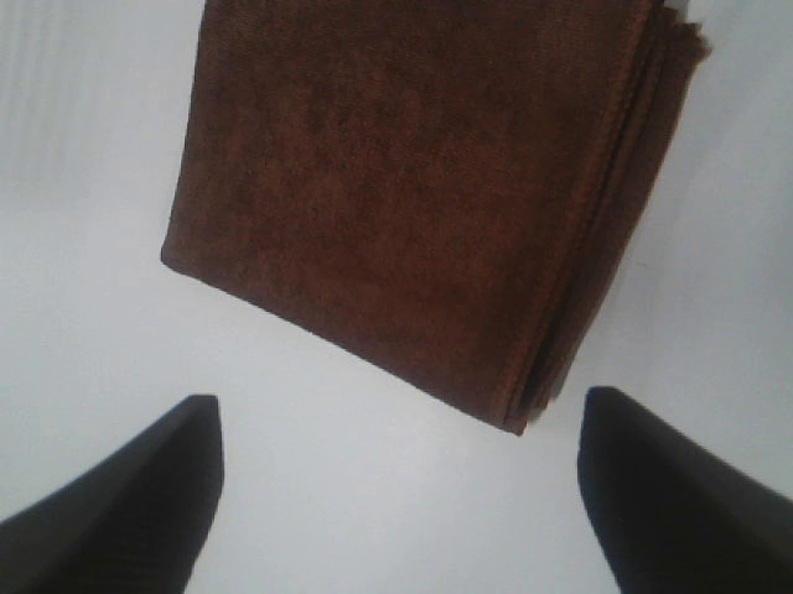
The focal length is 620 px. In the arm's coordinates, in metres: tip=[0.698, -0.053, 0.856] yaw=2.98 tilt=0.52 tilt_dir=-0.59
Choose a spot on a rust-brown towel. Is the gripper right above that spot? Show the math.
Rust-brown towel: pixel (416, 178)
Spot straight below the gripper: (526, 328)
Gap right in the picture: about -0.044 m
Gap up in the picture: about 0.050 m
Picture right, in the arm's axes = (cos(yaw), sin(yaw)) = (cos(2.98), sin(2.98)) = (-0.987, 0.161)
Picture up, in the arm's axes = (-sin(yaw), cos(yaw)) = (-0.161, -0.987)
Move = gap right * picture right + gap up * picture up = -0.044 * (-0.987, 0.161) + 0.050 * (-0.161, -0.987) = (0.035, -0.056) m
Target = tip + move = (0.698, -0.053) + (0.035, -0.056) = (0.733, -0.109) m
Length of the move = sqrt(0.035^2 + (-0.056)^2) = 0.066 m
Lined up (within 0.02 m)? 0.066 >= 0.02, so no
